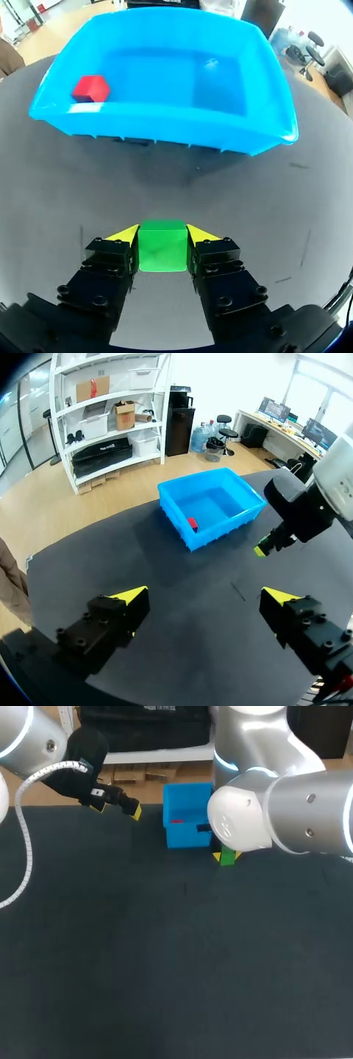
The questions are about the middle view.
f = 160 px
i need the depth for the box at column 213, row 504
Report lengths in inches. Number only.
16.5
i need the depth for pixel column 170, row 596
Report lengths in inches. Number only.
10.9
i need the depth for pixel column 194, row 409
Report lengths in inches. Number only.
57.5
i need the depth for pixel column 103, row 497
Report lengths in inches. Number only.
57.8
i need the depth for pixel column 205, row 663
Report lengths in inches. Number only.
7.7
i need the depth for pixel column 230, row 504
Report lengths in inches. Number only.
16.6
